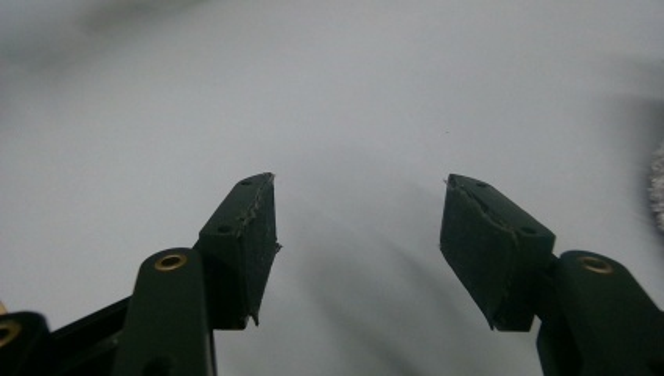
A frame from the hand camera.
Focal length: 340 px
- Is point <479, 227> farther from the camera than point <378, 151>, or is it the other way around?
- point <378, 151>
- Compute the depth of point <605, 270> in camera coordinates.
- 62 mm
- Looking at this photo, what's the depth of point <315, 350>?
- 108 mm
- What's the distance between point <605, 270> and point <456, 310>?
- 53 mm
